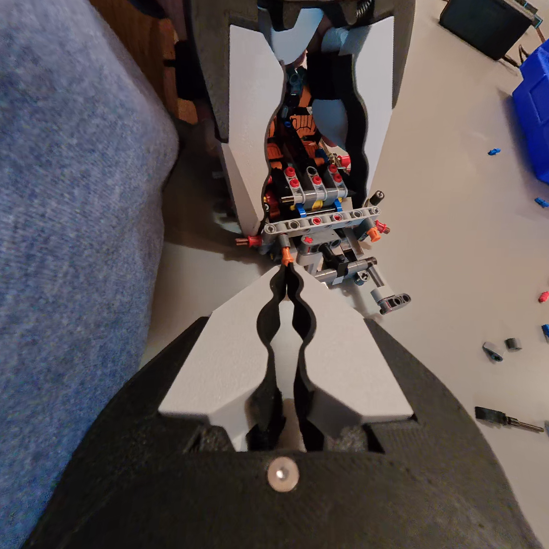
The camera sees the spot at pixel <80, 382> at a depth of 8 cm.
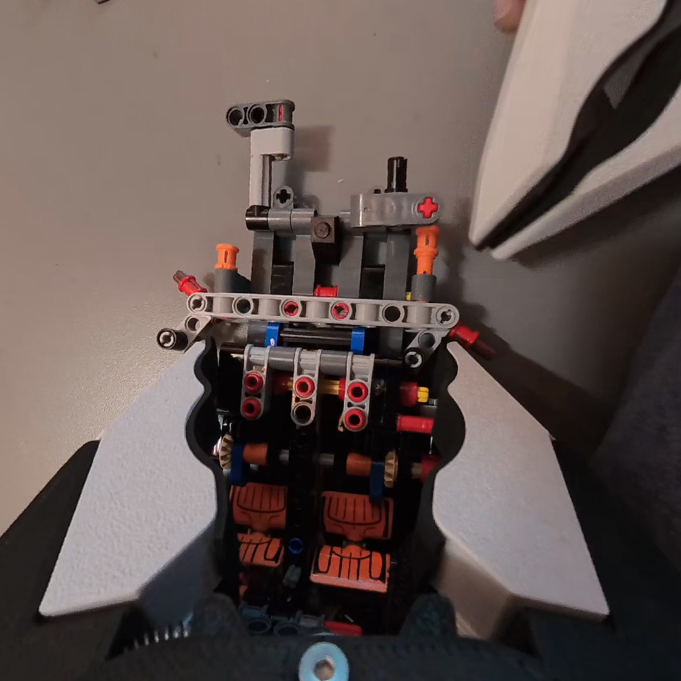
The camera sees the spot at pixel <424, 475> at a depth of 13 cm.
